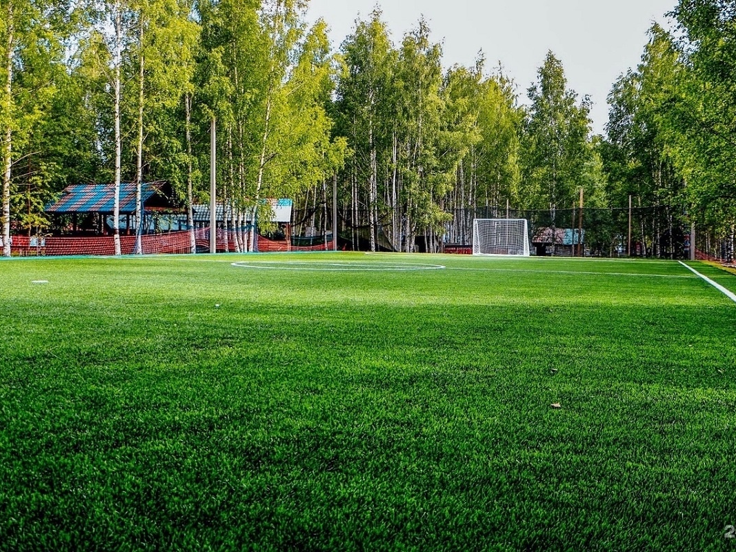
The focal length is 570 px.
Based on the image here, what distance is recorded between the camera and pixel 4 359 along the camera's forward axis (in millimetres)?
2462

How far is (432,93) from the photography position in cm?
3044

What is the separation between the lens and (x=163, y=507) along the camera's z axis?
116 centimetres

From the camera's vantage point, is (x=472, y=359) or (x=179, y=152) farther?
(x=179, y=152)

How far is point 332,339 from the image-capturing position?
3129 mm

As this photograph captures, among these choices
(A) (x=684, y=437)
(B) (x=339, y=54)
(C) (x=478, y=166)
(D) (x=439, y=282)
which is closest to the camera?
(A) (x=684, y=437)

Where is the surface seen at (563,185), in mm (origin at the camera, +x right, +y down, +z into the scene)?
(11749, -5445, 34141)

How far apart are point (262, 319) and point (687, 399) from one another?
261cm

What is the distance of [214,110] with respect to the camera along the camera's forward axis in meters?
23.7

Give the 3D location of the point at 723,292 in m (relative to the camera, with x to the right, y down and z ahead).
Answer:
(4.29, 0.20, 6.89)

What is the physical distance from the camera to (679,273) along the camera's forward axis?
452 inches

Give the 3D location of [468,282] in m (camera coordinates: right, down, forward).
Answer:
(1.37, 0.09, 7.71)

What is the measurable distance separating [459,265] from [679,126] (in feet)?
18.3

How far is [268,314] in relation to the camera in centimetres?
407

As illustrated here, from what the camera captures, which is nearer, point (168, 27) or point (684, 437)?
point (684, 437)

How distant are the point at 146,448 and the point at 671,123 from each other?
1365cm

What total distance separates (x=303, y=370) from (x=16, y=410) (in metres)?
1.03

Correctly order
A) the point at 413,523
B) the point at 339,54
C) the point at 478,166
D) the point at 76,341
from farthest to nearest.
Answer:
the point at 478,166 > the point at 339,54 > the point at 76,341 > the point at 413,523

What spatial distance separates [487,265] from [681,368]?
1192 cm

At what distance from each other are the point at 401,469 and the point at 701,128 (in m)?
13.1

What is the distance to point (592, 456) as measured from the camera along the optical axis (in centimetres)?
147

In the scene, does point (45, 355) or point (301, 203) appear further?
point (301, 203)

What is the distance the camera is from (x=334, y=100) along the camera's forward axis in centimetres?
3573
